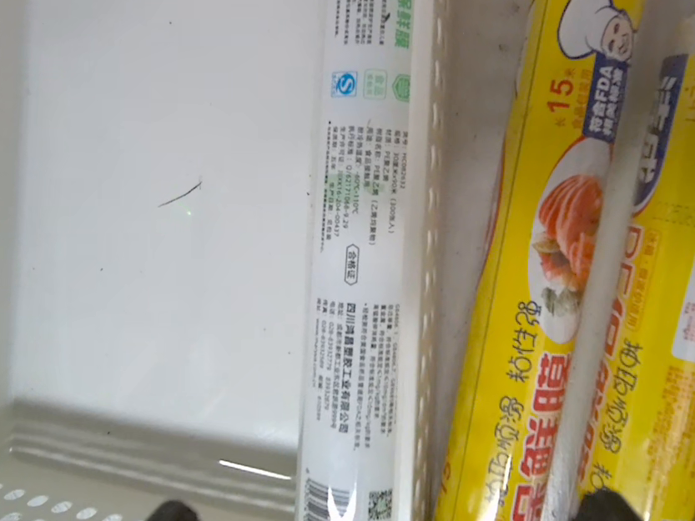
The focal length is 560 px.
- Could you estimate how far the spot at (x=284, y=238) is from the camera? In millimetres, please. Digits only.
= 263
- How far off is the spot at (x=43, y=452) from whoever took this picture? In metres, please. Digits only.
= 0.316
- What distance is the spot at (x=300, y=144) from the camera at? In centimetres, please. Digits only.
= 25.7
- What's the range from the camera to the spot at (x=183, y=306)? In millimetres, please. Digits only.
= 283
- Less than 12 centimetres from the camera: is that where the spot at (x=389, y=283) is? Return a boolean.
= false
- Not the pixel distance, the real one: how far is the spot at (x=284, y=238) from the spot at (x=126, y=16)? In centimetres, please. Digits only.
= 13.7
